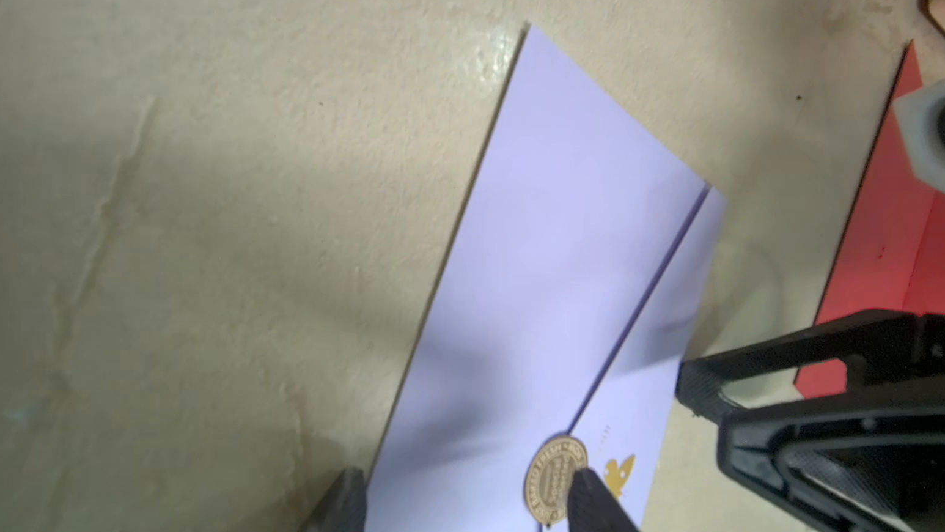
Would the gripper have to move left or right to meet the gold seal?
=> right
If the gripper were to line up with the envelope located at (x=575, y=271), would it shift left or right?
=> right
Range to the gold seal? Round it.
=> approximately 13 cm
